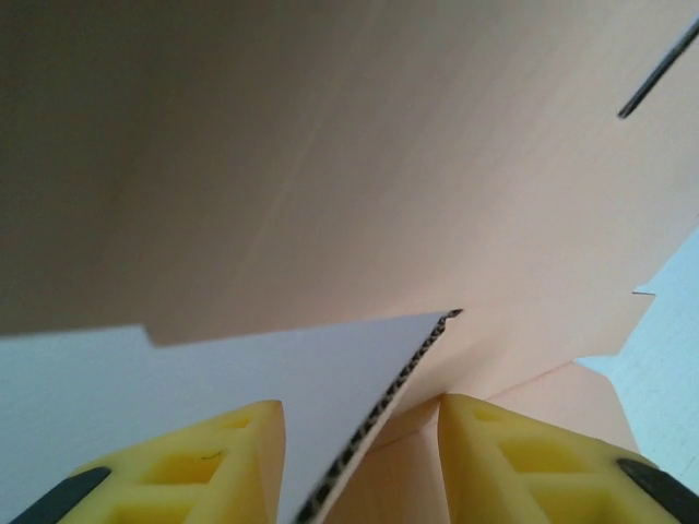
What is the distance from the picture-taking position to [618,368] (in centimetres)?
21.5

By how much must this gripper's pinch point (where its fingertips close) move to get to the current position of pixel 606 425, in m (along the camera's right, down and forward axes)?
(0.121, 0.042, 0.106)

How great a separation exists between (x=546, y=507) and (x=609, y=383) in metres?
0.186

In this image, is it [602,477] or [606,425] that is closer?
[602,477]

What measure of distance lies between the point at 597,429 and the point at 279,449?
174mm

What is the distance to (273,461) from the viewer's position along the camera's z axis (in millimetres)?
84

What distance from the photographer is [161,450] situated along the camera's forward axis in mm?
70

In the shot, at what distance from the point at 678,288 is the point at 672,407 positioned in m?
0.077

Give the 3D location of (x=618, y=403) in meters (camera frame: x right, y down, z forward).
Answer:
(0.133, 0.069, 0.207)

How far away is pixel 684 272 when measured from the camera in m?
0.262

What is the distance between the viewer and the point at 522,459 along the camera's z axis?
2.79 inches

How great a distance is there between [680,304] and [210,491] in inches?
11.35

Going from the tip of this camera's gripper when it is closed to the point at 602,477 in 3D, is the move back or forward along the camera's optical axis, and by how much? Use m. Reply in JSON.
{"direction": "back", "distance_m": 0.034}

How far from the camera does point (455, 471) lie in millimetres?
78

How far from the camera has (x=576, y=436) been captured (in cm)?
7.0

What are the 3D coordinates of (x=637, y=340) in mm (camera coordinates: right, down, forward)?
(156, 42, 227)

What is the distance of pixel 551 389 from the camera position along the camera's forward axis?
196 mm

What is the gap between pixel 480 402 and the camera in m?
0.085

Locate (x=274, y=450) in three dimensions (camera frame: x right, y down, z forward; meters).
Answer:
(-0.014, 0.038, 0.085)

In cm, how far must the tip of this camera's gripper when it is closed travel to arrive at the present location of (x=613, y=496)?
5.0

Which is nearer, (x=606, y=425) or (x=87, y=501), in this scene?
(x=87, y=501)

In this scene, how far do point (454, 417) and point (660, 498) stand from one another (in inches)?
1.25

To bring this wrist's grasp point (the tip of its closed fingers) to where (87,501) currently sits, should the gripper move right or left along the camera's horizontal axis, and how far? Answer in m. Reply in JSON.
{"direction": "left", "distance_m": 0.037}
